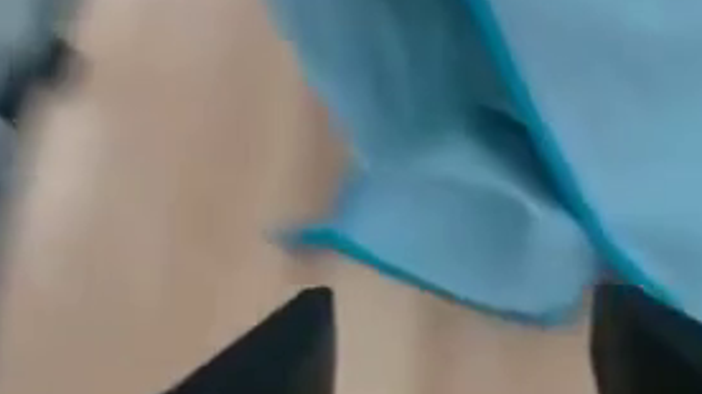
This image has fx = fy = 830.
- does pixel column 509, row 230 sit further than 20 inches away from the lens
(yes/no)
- No
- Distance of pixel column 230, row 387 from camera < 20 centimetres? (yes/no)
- Yes
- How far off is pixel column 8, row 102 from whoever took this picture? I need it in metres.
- Approximately 0.450 metres.
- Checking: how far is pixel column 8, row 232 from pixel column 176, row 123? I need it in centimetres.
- I get 10.0 centimetres.
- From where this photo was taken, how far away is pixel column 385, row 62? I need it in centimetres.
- Looks like 25.8 centimetres.
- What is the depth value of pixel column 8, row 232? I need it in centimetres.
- 40.8 centimetres, roughly.
